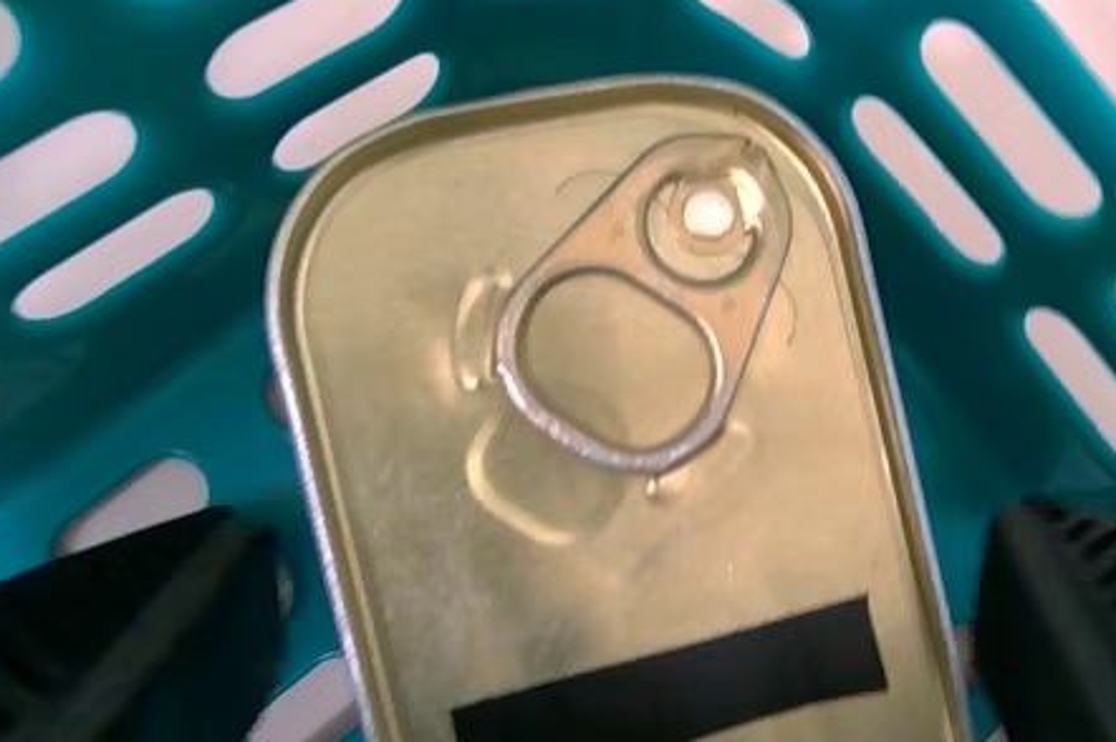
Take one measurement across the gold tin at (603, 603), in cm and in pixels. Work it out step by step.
True span ≈ 5.8 cm
Opposite edges: (350, 660), (927, 532)
Span in the image = √((927 − 350)² + (660 − 532)²) = 591 px
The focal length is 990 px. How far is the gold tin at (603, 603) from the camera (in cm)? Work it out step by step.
Distance = focal length × true span ÷ span in the image = 990 × 5.8 ÷ 591 = 9.7 cm
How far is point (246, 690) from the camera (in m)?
0.108
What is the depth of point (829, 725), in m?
0.099
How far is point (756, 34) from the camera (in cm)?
11.9
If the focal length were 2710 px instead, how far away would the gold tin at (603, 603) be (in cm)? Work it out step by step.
Distance = focal length × true span ÷ span in the image = 2710 × 5.8 ÷ 591 = 26.6 cm
